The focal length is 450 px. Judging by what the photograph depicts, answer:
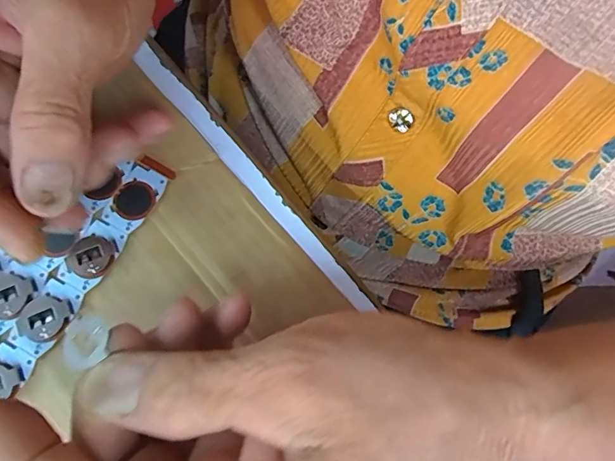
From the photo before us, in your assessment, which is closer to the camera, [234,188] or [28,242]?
[28,242]

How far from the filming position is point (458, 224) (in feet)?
0.766

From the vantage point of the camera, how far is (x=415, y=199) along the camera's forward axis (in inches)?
9.63

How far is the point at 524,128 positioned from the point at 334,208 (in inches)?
4.91

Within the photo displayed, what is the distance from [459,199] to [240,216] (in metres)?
0.110

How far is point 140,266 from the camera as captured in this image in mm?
196

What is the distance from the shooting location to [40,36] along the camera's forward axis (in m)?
0.136

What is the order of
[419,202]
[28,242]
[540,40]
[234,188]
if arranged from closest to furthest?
[28,242] → [540,40] → [234,188] → [419,202]

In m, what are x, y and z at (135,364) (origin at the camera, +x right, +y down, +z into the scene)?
(-0.050, 0.039, 0.131)

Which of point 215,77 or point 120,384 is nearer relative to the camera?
point 120,384

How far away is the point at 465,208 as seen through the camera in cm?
22.7

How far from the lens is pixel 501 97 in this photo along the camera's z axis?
18.7 centimetres

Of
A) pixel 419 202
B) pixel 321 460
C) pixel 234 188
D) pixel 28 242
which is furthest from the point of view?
pixel 419 202

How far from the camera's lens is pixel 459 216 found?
0.232m

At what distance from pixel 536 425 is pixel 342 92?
16.7cm

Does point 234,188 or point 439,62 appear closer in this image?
point 439,62

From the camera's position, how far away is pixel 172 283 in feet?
0.639

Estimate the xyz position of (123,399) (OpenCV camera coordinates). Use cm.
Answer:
(-5.1, 4.7, 12.7)

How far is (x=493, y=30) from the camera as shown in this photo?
0.594 feet

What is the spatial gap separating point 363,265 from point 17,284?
0.705 feet

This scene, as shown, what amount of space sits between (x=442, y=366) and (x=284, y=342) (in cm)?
4.3

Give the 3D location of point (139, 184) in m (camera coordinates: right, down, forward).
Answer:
(-0.076, -0.021, 0.204)

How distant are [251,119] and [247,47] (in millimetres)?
65
